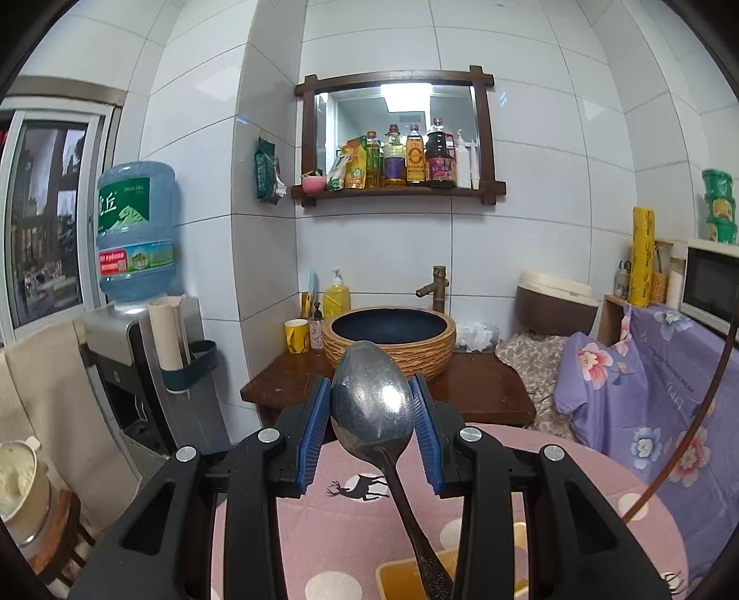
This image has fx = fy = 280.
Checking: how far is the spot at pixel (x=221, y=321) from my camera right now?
74.9 cm

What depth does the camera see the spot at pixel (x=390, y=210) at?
97.1 cm

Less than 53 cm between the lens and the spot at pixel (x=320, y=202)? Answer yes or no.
no

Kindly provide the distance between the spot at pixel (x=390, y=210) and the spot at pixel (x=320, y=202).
26.6 cm

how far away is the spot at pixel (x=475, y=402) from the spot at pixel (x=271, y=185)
82.4 cm

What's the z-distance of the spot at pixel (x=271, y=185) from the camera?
75.3 cm

